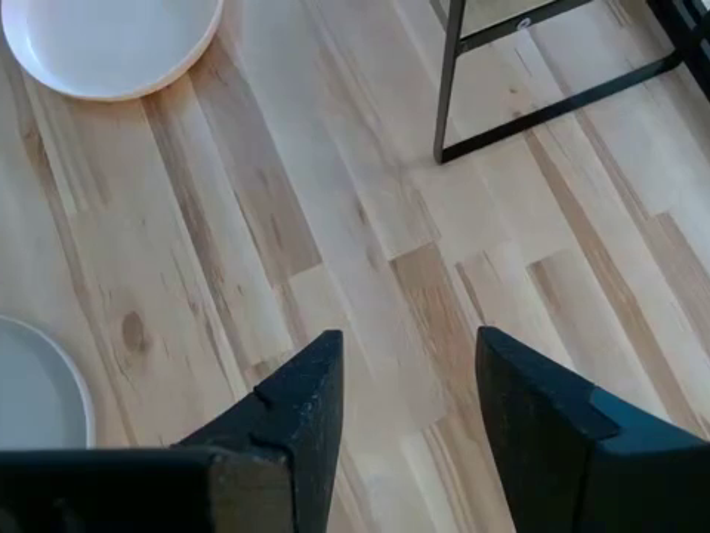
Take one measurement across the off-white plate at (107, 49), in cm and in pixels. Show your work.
Real span ≈ 16.1 cm
Edges: (12, 50), (203, 50)
Apparent span = 203 - 12 = 191 px
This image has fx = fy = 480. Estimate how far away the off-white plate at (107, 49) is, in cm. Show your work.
Distance from the camera = focal length × real span / apparent span = 480 × 16.1 / 191 = 40.5 cm
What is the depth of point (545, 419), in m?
0.073
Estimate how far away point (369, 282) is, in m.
0.359
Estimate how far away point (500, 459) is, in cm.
9.1
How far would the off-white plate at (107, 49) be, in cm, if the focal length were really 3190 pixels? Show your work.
Distance from the camera = focal length × real span / apparent span = 3190 × 16.1 / 191 = 268.9 cm
